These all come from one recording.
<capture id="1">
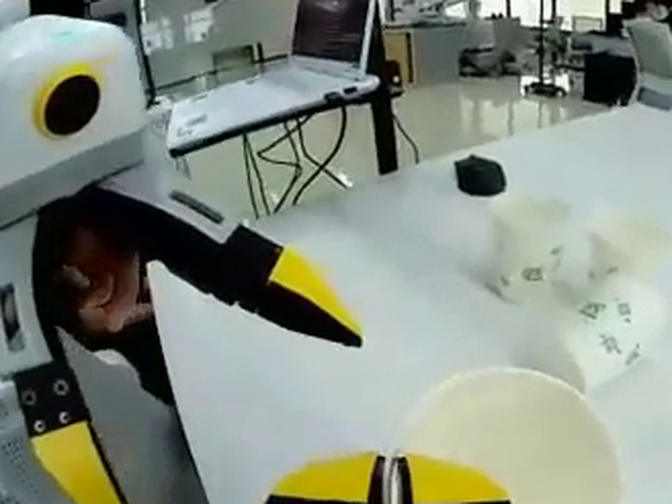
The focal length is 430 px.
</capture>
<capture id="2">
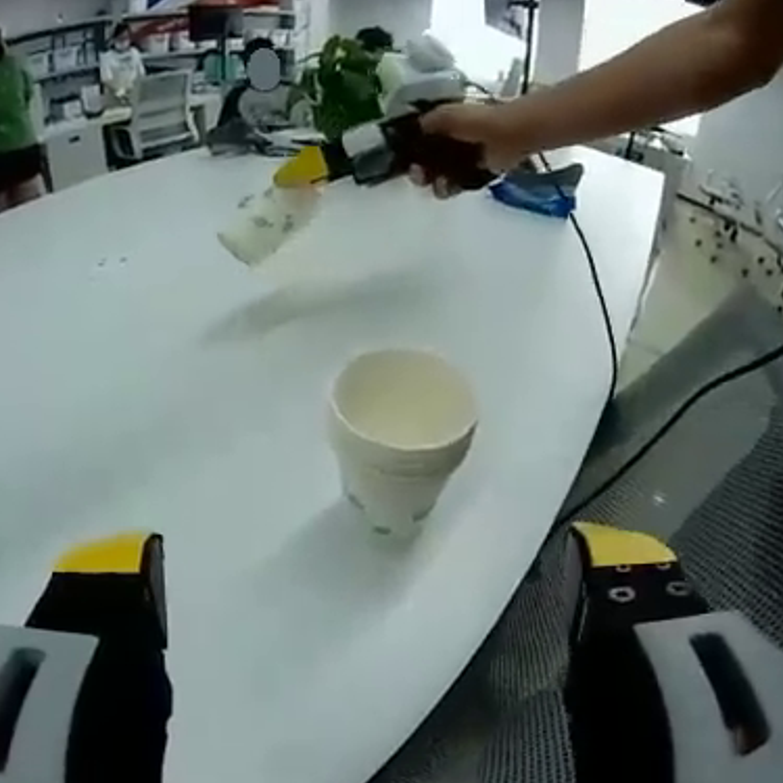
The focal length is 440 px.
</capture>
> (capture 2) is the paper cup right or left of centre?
Left
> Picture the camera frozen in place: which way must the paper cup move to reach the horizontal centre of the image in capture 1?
Left
